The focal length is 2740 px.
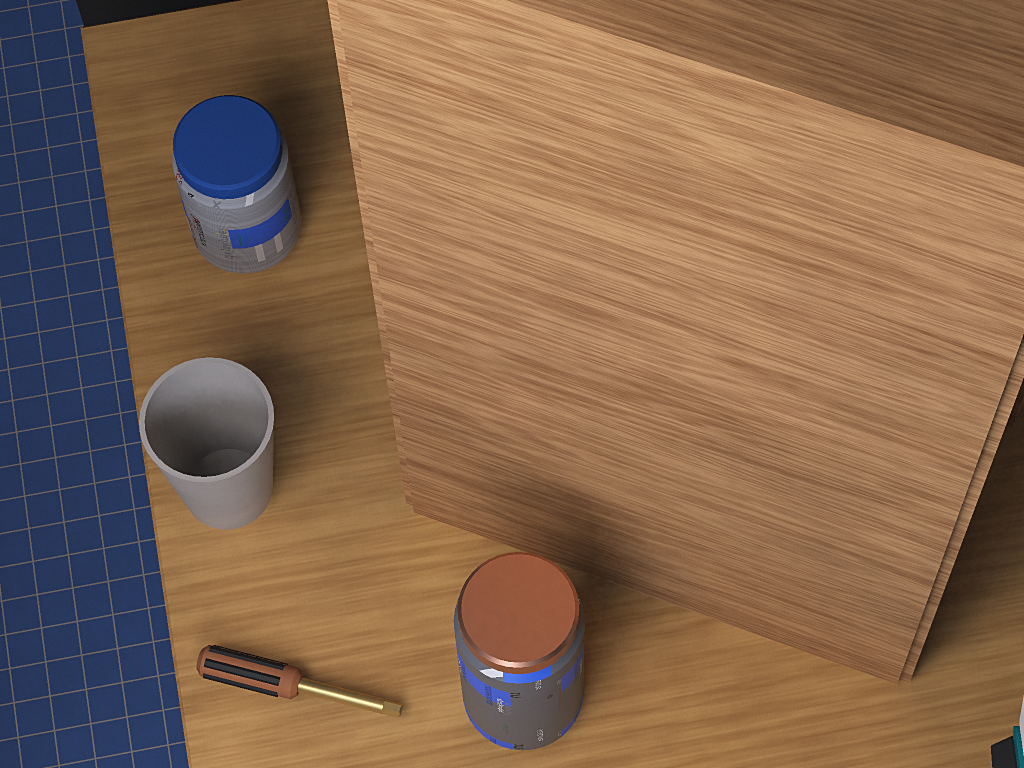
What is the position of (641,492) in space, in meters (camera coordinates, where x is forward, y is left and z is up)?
(1.402, -0.066, -0.055)

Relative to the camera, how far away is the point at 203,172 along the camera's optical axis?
1531 mm

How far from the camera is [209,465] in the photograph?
1573mm

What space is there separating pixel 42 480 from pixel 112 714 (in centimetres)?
21.7

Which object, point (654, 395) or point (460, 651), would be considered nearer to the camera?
point (654, 395)

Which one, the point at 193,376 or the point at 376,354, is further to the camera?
the point at 376,354

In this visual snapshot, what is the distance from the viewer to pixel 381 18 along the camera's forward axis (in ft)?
3.464

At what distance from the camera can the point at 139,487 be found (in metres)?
2.307

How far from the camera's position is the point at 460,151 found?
1132 millimetres

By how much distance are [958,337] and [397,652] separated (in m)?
0.512

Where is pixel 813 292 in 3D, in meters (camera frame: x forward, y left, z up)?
(1.126, -0.124, 0.038)

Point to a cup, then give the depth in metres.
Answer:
[212, 439], 1.565 metres

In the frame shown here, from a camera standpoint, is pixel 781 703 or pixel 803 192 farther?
pixel 781 703

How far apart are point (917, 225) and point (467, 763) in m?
0.563

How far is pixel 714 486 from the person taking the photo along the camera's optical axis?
1357 mm

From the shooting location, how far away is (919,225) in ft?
3.420

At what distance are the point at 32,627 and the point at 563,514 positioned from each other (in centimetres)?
90.1

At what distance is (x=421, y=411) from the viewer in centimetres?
141.6
